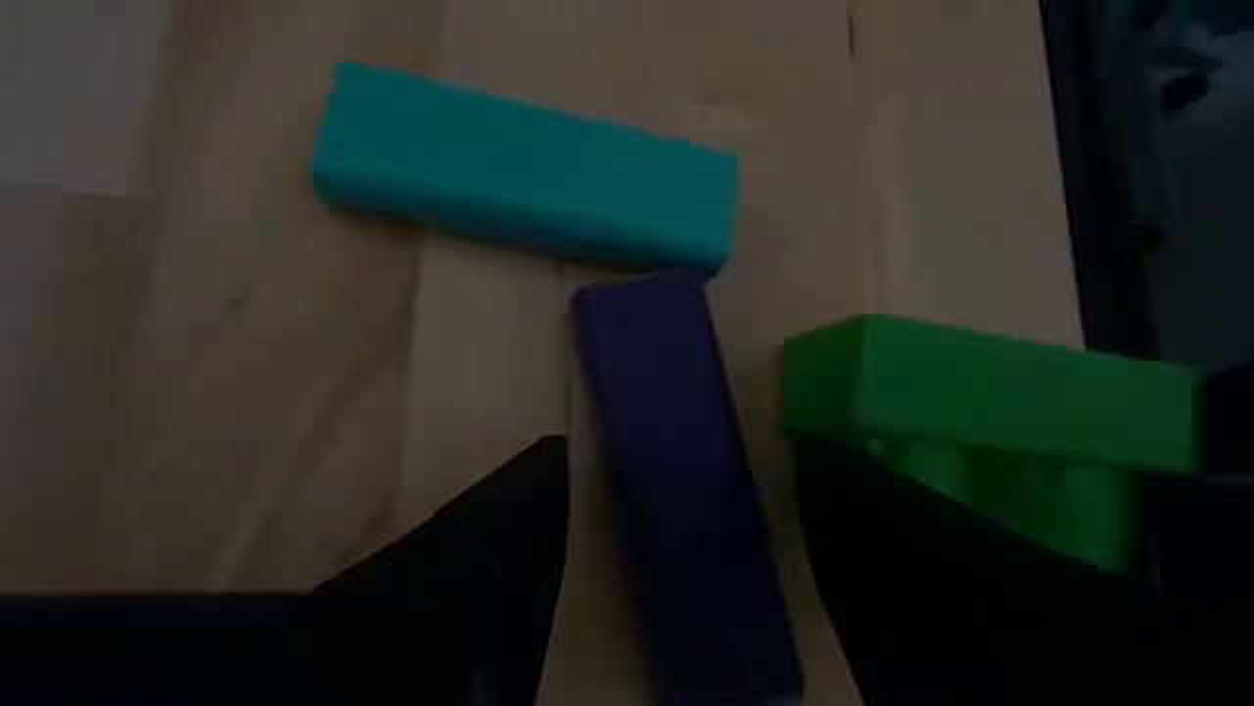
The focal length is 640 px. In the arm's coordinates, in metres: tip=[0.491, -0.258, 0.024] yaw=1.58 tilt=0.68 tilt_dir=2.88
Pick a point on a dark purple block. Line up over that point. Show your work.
Dark purple block: pixel (675, 499)
Where the gripper would land: (689, 469)
Offset right in the picture ≈ -0.002 m
Offset up in the picture ≈ -0.005 m
Picture right, in the arm's axes = (cos(yaw), sin(yaw)) = (cos(1.58), sin(1.58)) = (-0.009, 1.000)
Picture up, in the arm's axes = (-sin(yaw), cos(yaw)) = (-1.000, -0.009)
Move = offset right · picture right + offset up · picture up = -0.002 · (-0.009, 1.000) + (-0.005) · (-1.000, -0.009) = (0.005, -0.002) m
New position = tip + move = (0.491, -0.258) + (0.005, -0.002) = (0.496, -0.260) m
Distance to move = √(0.005² + (-0.002)²) = 0.005 m
Lined up before moving (within 0.02 m)? 0.005 < 0.02, so yes
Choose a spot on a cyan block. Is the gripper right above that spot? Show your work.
Cyan block: pixel (530, 167)
Where the gripper would land: (689, 469)
Offset right in the picture ≈ -0.030 m
Offset up in the picture ≈ 0.052 m
Picture right, in the arm's axes = (cos(yaw), sin(yaw)) = (cos(1.58), sin(1.58)) = (-0.009, 1.000)
Picture up, in the arm's axes = (-sin(yaw), cos(yaw)) = (-1.000, -0.009)
Move = offset right · picture right + offset up · picture up = -0.030 · (-0.009, 1.000) + 0.052 · (-1.000, -0.009) = (-0.052, -0.030) m
New position = tip + move = (0.491, -0.258) + (-0.052, -0.030) = (0.439, -0.288) m
Distance to move = √((-0.052)² + (-0.030)²) = 0.060 m
Lined up (within 0.02 m)? 0.060 ≥ 0.02, so no
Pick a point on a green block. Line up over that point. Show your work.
Green block: pixel (980, 410)
Where the gripper would land: (689, 469)
Offset right in the picture ≈ 0.044 m
Offset up in the picture ≈ 0.008 m
Picture right, in the arm's axes = (cos(yaw), sin(yaw)) = (cos(1.58), sin(1.58)) = (-0.009, 1.000)
Picture up, in the arm's axes = (-sin(yaw), cos(yaw)) = (-1.000, -0.009)
Move = offset right · picture right + offset up · picture up = 0.044 · (-0.009, 1.000) + 0.008 · (-1.000, -0.009) = (-0.008, 0.044) m
New position = tip + move = (0.491, -0.258) + (-0.008, 0.044) = (0.483, -0.214) m
Distance to move = √((-0.008)² + 0.044²) = 0.045 m
Lined up before moving (within 0.02 m)? 0.045 ≥ 0.02, so no
